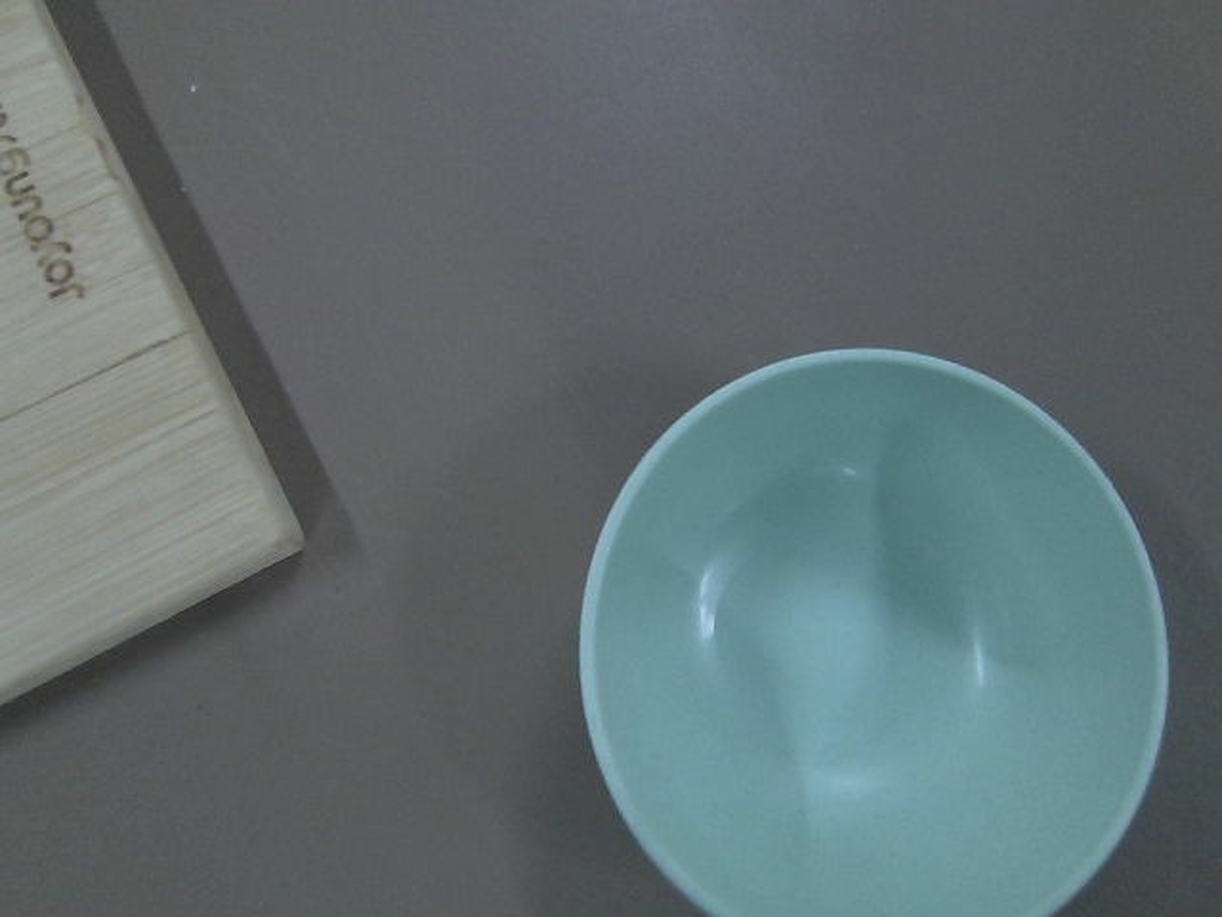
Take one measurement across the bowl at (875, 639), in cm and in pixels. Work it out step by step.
True size: about 13.7 cm
Opposite edges: (581, 633), (1163, 633)
Size in pixels = 1163 - 581 = 582 px
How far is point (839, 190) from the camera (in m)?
0.275
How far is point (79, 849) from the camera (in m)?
0.231
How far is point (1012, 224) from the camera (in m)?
0.278
